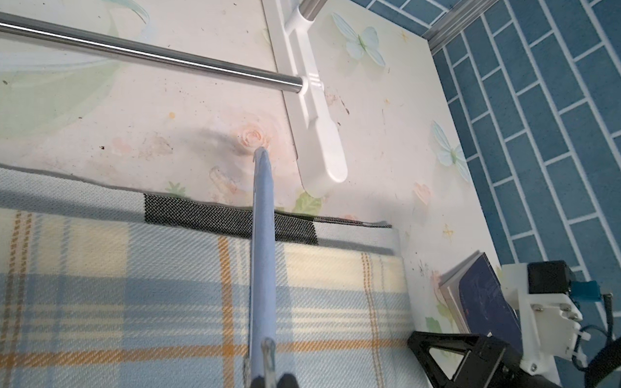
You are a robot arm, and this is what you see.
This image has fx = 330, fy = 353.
Quick check: how far is the scarf at (17, 312) from the surface at (561, 105)?
Around 716 mm
Camera distance of the scarf at (17, 312)?
Around 174 mm
camera to the surface at (561, 105) distance pls
Around 570 mm
Is the surface at (68, 8) in excess of 110 mm from the lens?
Yes
Say how far the surface at (559, 135) is from the surface at (155, 122).
Around 603 mm
